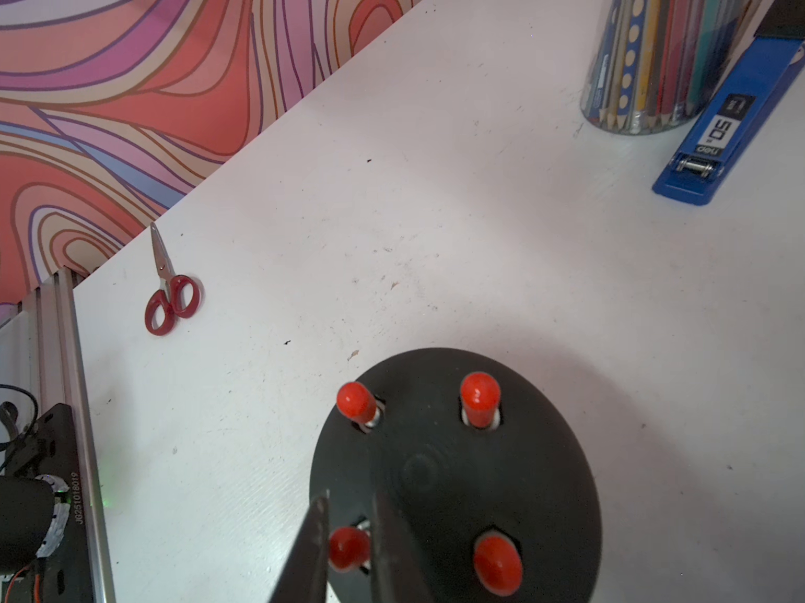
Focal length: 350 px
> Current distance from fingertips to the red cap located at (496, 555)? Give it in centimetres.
3.6 cm
